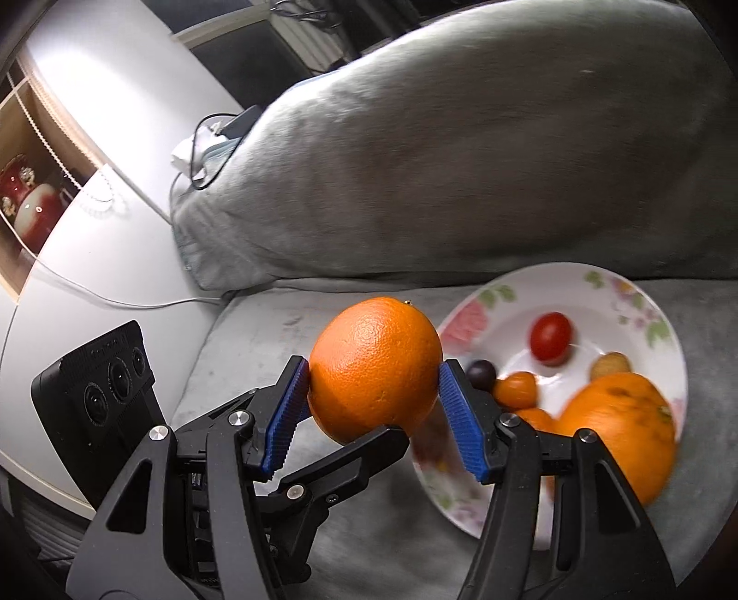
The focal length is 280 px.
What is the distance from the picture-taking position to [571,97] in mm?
84

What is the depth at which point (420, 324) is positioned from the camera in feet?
0.402

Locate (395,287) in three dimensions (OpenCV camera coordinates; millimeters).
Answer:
(26, -4, 288)

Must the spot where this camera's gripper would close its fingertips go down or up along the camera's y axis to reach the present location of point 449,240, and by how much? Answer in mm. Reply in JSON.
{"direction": "up", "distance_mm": 73}

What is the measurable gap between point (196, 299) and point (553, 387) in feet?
1.854

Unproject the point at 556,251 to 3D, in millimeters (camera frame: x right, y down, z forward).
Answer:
(133, -29, 171)

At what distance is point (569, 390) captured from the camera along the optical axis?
14.1 centimetres

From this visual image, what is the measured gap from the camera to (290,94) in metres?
0.171

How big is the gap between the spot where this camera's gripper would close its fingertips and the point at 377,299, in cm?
3.3

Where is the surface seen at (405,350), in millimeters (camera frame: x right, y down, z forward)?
(14, 24, 112)

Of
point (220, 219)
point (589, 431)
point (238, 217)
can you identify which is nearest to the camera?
point (589, 431)

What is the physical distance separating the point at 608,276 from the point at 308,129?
0.218m

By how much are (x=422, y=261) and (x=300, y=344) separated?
175mm

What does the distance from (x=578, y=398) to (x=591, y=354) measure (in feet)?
0.244

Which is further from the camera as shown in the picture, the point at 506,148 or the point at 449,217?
the point at 449,217

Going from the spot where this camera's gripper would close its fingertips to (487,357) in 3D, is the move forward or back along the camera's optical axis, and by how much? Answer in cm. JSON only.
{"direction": "forward", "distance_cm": 5.3}

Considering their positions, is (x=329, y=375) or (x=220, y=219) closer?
(x=329, y=375)

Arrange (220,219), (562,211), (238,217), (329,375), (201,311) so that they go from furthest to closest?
(201,311) > (220,219) > (238,217) > (562,211) > (329,375)

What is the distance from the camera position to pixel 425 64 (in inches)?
4.12

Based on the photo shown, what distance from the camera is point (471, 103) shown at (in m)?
0.111

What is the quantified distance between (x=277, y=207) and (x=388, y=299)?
0.505 ft

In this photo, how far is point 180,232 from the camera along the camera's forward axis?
40.8 centimetres

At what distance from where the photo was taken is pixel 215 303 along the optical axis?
1.656ft

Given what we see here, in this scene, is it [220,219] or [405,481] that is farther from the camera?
[220,219]

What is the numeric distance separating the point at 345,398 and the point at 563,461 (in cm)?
8.4

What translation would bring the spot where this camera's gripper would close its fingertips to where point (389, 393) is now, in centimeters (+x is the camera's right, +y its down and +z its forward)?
(0.6, 0.4, -2.2)

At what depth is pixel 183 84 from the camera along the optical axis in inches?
15.28
